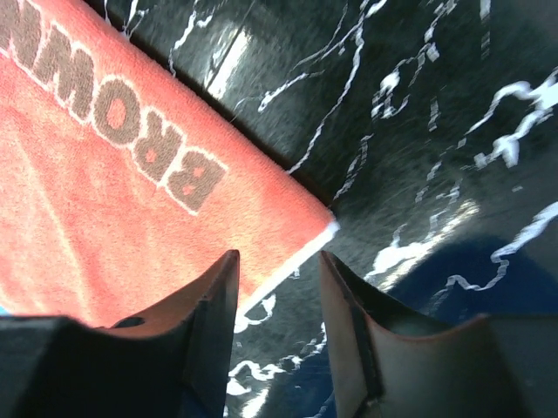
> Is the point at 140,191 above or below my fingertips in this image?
above
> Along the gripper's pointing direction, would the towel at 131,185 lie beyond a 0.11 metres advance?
no
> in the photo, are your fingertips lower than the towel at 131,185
yes
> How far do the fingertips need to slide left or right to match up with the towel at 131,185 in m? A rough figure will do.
left 0.09 metres
